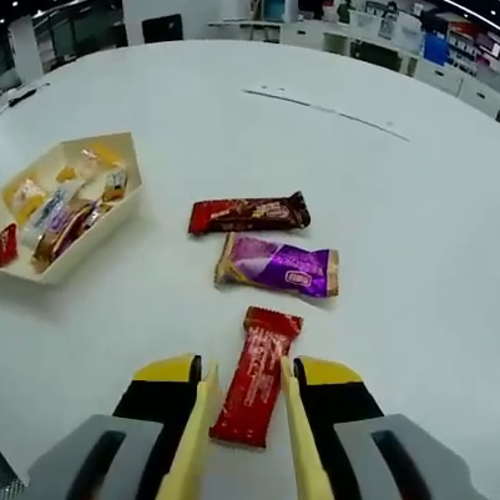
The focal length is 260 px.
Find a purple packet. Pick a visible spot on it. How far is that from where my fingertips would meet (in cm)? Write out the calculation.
Where the fingertips would meet: at (271, 350), depth ≈ 12.8 cm
Purple packet: at (277, 266), depth ≈ 17.8 cm
Ahead = object depth − fingertip depth = 17.8 − 12.8 = 5.0 cm
Right of the fingertips ≈ 0.7 cm
Down from the fingertips ≈ -3.9 cm
Total distance = √(ahead² + right² + down²) = √(5.0² + 0.7² + (-3.9)²) = 6.4 cm
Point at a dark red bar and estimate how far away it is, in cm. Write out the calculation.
Position in the image: (248, 211)
Opposite edges: (190, 220), (307, 210)
Span in pixels = √((307 − 190)² + (220 − 210)²) = 117 px
Physical span ≈ 9.6 cm
Depth = focal length × physical span / span in pixels = 260 × 9.6 / 117 = 21.3 cm
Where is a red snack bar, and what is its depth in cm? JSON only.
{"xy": [254, 375], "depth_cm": 13.4}
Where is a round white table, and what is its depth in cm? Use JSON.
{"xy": [454, 311], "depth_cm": 16.3}
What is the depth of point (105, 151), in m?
0.267
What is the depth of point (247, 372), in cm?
13.5
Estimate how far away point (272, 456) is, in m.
0.112
